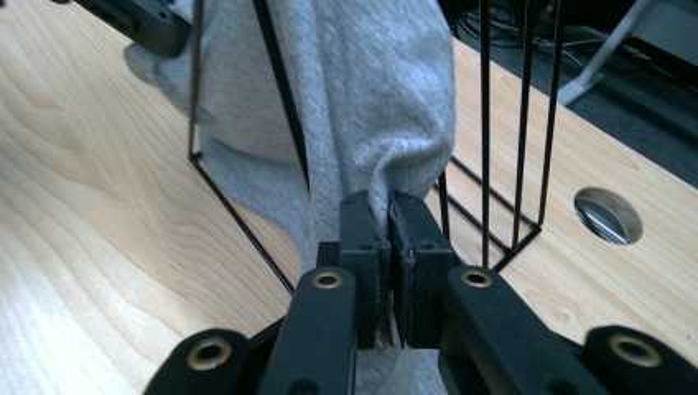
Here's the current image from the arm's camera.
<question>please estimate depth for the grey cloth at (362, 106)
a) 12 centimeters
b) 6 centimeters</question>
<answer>a</answer>
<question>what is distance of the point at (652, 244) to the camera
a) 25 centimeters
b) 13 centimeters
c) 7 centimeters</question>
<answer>a</answer>
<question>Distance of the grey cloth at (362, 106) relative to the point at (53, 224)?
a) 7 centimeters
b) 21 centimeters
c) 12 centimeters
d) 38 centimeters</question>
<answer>b</answer>
